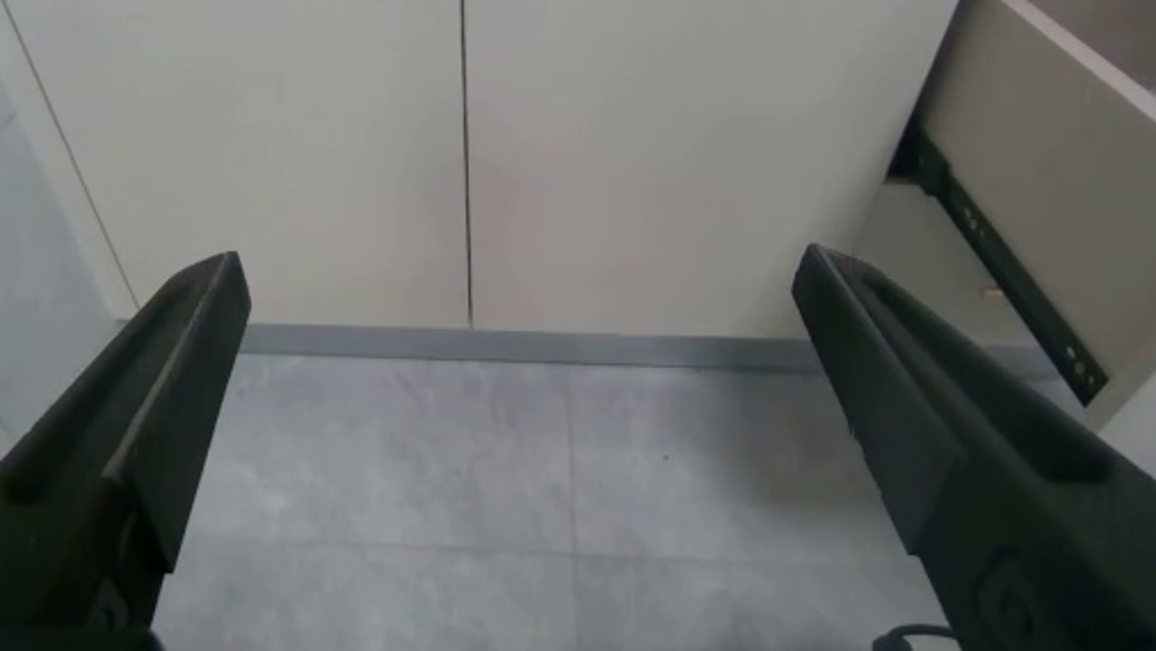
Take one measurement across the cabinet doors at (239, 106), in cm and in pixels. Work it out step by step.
True size ≈ 41.5 cm
Edge pixels: (51, 106), (462, 106)
Size in the image = 462 - 51 = 411 px
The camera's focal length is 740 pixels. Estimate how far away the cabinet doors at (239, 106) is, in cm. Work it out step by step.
Depth = focal length × true size / size in the image = 740 × 41.5 / 411 = 74.7 cm
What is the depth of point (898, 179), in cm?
73.7
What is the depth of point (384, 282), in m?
0.89
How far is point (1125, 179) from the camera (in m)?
0.46
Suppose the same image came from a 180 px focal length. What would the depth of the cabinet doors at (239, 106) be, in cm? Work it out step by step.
Depth = focal length × true size / size in the image = 180 × 41.5 / 411 = 18.2 cm
